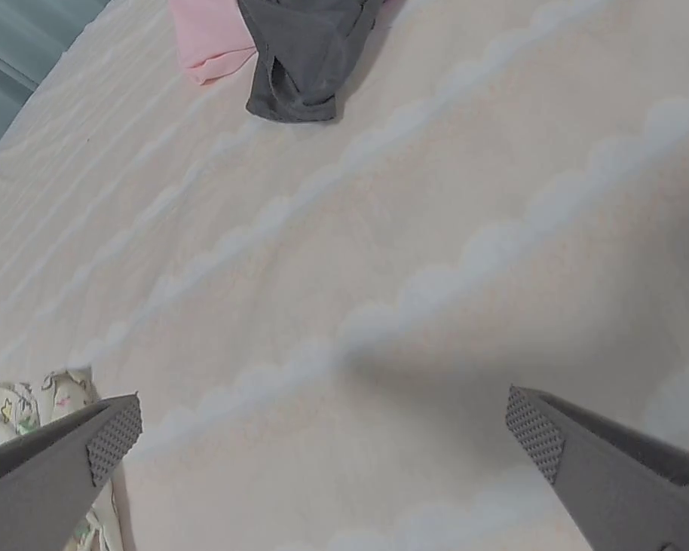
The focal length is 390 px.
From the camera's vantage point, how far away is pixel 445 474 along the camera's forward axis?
12.4 cm

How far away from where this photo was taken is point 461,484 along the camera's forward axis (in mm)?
121

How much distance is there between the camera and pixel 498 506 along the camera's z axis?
0.11 m

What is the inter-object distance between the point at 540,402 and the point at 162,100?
374mm

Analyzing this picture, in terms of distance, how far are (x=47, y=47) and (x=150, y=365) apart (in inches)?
59.61

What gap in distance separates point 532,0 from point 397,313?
0.542 ft

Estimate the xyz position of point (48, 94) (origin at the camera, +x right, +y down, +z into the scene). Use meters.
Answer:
(-0.721, -0.415, 0.722)

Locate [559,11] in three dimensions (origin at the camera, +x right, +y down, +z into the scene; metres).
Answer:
(0.105, -0.119, 0.145)

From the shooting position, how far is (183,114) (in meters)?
0.29

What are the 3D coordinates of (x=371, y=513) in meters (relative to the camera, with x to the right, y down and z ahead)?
(0.010, 0.085, 0.131)

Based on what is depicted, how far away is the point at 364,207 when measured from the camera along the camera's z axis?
17.2 centimetres

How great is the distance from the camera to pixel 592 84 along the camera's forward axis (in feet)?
0.43

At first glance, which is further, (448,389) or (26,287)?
(26,287)

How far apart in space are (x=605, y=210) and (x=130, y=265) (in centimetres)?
27.6

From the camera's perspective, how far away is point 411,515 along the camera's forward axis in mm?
125

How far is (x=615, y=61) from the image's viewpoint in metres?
0.13

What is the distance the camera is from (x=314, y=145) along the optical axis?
0.20 meters

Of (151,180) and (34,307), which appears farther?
(34,307)

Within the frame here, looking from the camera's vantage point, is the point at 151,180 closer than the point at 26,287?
Yes

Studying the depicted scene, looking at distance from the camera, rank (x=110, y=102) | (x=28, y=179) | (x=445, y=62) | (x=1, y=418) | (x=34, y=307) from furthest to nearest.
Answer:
(x=28, y=179), (x=110, y=102), (x=34, y=307), (x=1, y=418), (x=445, y=62)

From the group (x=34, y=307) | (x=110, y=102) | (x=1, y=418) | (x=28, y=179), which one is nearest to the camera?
(x=1, y=418)

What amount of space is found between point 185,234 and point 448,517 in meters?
0.20

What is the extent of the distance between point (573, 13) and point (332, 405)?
20.3 centimetres
